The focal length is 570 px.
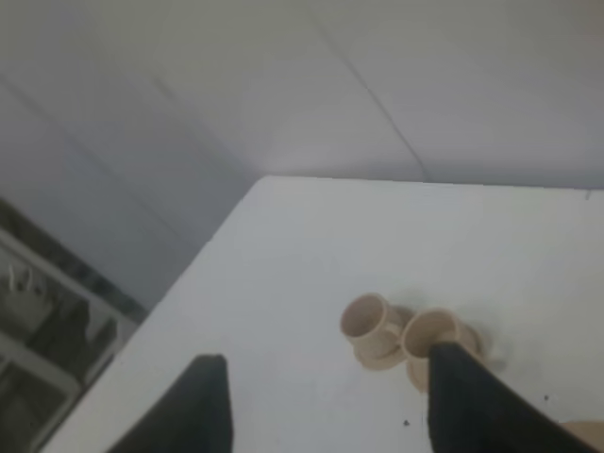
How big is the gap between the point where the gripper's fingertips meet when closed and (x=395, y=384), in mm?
451

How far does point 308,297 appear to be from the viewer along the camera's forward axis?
0.720 metres

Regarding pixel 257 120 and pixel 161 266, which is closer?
pixel 257 120

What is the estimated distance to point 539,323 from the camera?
49.6 cm

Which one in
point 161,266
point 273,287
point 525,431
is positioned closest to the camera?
point 525,431

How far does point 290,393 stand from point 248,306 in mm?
186

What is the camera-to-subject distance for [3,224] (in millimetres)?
2212

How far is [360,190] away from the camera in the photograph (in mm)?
804

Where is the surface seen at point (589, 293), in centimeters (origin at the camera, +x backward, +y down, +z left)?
(-48.7, 5.5, -23.9)

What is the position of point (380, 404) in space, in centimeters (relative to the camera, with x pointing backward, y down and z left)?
(-54.4, 16.7, -7.2)

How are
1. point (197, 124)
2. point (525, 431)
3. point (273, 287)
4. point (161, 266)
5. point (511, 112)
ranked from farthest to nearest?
point (161, 266)
point (197, 124)
point (273, 287)
point (511, 112)
point (525, 431)

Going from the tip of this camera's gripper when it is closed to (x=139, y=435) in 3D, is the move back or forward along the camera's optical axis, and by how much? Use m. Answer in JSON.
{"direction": "back", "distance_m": 0.034}

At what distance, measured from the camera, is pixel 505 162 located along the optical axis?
2.112ft

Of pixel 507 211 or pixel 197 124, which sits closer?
pixel 507 211

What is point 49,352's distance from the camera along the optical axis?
3.053 meters

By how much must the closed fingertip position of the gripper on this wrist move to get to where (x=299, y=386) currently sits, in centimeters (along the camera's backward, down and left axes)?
(-50.7, 14.3, 0.7)

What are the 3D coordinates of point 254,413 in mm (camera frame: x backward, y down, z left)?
(-642, 207, 55)

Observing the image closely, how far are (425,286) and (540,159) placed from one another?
0.179m

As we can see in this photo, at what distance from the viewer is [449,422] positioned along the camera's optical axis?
0.106m

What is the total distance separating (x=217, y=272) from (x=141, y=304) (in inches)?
62.92

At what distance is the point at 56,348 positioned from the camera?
3.102 metres

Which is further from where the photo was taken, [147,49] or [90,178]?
[90,178]

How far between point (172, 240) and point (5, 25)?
0.861m

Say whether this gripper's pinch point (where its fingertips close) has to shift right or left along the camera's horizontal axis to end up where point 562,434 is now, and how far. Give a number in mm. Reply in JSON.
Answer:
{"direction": "right", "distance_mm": 34}

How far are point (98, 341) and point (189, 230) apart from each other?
1366mm

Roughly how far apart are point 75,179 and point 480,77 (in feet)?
5.235

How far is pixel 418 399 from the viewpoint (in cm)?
52.2
